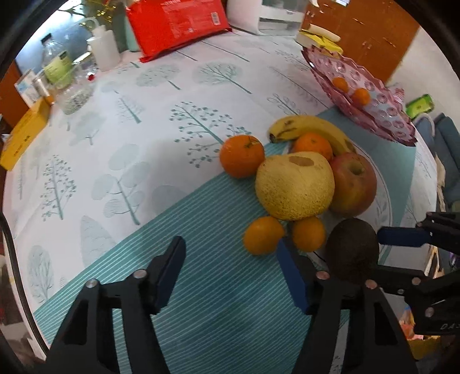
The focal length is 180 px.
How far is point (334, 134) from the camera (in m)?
0.187
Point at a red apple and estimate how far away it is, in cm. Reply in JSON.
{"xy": [355, 178], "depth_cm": 13.3}
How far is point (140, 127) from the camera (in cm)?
20.3
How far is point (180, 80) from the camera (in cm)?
24.6
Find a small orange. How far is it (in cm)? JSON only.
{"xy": [241, 153], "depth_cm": 15.6}
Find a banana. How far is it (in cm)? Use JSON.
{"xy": [289, 127], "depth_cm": 18.7}
